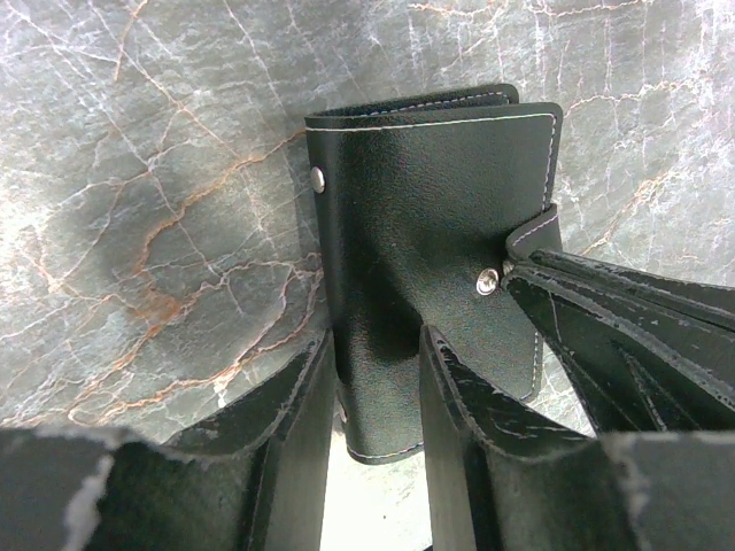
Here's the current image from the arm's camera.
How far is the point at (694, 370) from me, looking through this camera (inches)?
3.8 inches
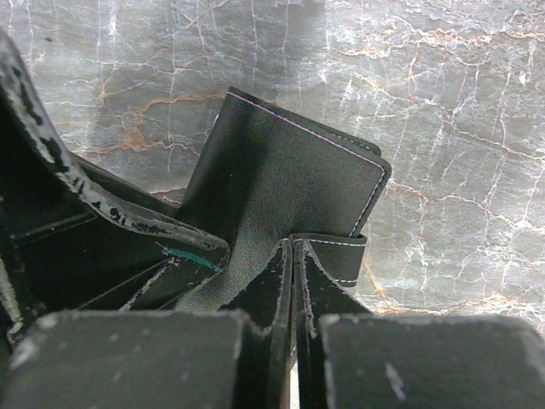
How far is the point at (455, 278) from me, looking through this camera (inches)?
6.8 inches
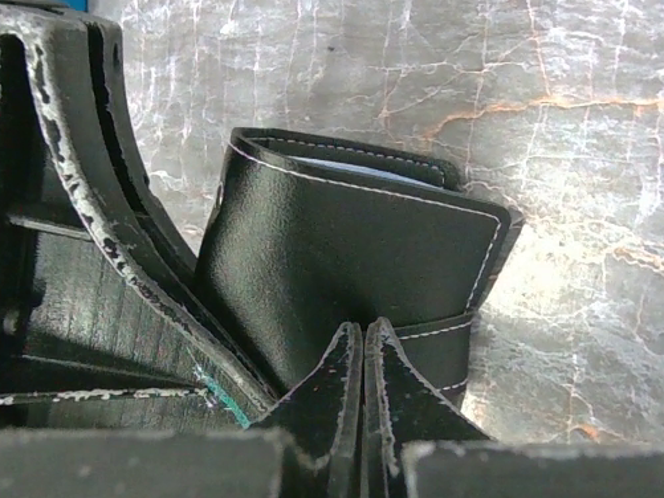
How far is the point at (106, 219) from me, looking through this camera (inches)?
4.5 inches
